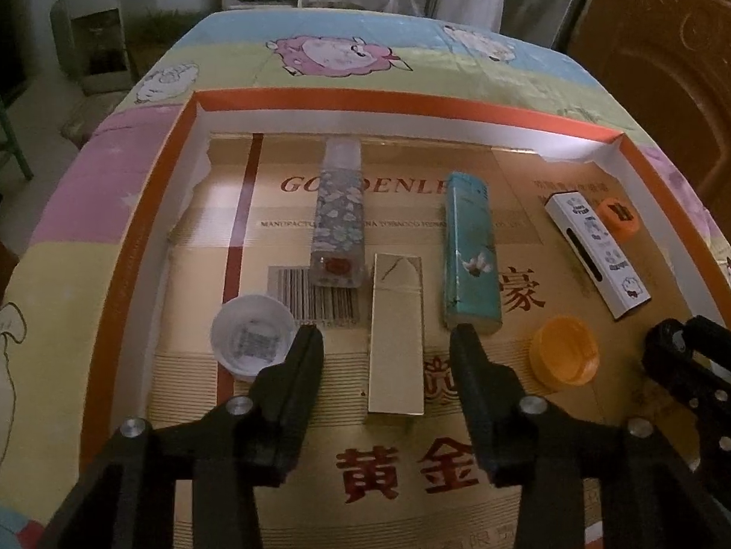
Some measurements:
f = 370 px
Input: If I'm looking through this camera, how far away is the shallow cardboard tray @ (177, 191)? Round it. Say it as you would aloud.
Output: six inches
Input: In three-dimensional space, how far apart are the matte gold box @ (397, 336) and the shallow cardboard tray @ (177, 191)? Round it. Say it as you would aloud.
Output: five inches
